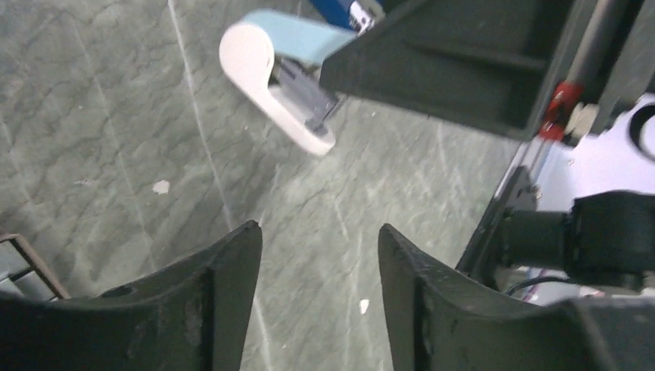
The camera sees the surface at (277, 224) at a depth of 20.8 cm.
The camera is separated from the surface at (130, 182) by 15.8 cm.
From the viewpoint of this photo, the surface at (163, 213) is 16.7 cm away.
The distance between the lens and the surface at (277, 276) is 20.7 cm.
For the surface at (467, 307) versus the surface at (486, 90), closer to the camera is the surface at (467, 307).
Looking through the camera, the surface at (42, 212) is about 13.7 cm away.
